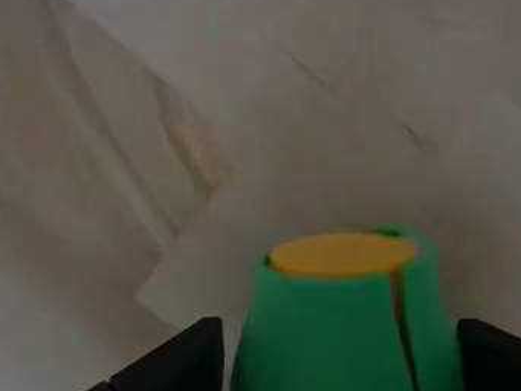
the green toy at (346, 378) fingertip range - 0.021 m
